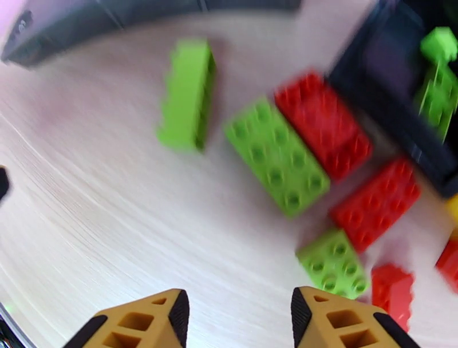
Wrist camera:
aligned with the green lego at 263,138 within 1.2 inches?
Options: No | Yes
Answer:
No
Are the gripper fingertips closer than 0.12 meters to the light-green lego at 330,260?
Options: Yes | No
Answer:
Yes
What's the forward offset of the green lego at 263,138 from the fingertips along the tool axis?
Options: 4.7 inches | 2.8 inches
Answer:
2.8 inches
